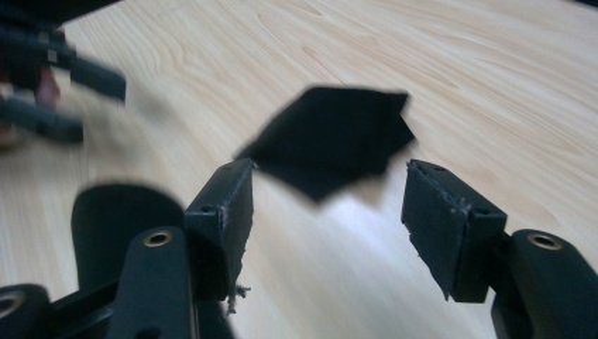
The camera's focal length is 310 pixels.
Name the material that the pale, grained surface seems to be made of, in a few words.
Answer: Wood or wood-look laminate
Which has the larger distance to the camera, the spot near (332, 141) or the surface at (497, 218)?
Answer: the spot near (332, 141)
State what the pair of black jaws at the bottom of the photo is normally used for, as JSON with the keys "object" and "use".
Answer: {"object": "black jaws", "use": "gripping and picking up objects"}
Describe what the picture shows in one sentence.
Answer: A black, flat, fabric-like item lies on a light wood-grain surface between two black gripper jaws, with part of another blurry gripper at the upper left.
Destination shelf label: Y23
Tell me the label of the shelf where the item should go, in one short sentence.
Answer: The item should go to shelf Y23.
